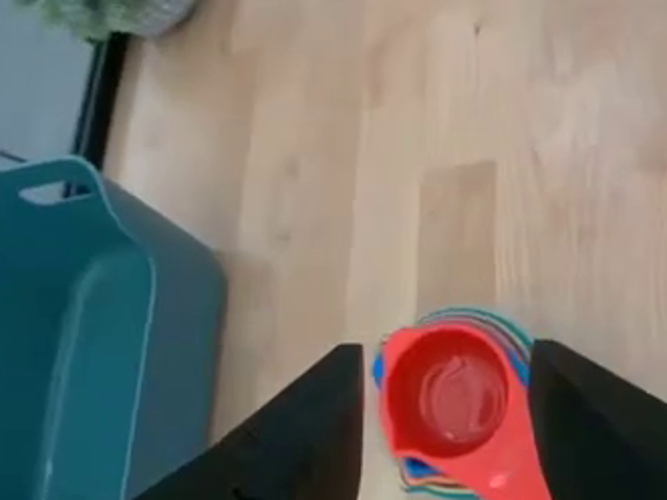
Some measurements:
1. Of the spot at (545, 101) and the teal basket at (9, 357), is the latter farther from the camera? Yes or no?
yes
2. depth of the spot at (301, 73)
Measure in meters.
0.479
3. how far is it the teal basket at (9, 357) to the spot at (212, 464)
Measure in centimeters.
47.9
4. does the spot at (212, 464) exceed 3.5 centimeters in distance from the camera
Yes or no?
yes
